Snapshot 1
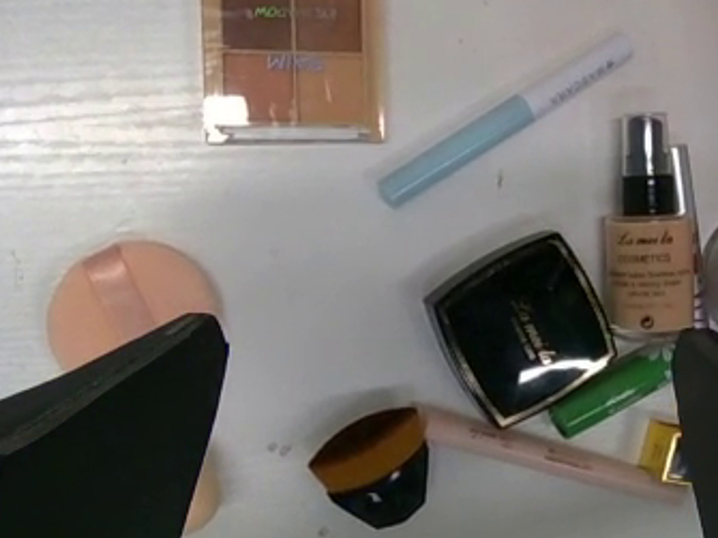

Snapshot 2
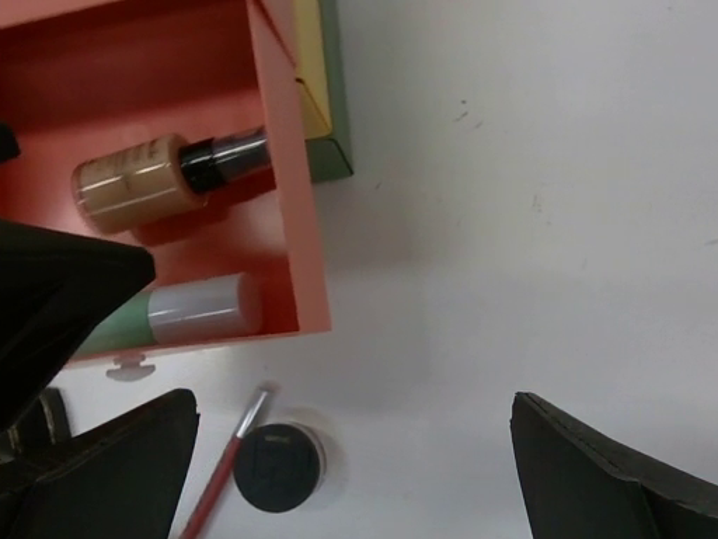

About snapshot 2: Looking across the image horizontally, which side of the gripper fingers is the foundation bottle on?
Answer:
left
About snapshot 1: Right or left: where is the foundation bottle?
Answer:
right
